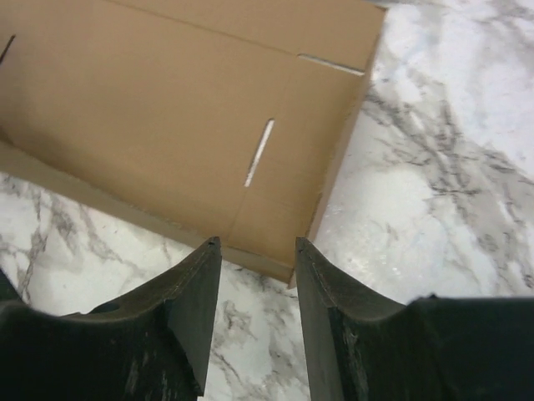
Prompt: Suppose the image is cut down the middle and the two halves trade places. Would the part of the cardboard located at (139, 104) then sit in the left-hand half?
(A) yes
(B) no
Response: (B) no

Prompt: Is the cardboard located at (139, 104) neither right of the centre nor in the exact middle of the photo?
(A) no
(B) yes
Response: (B) yes

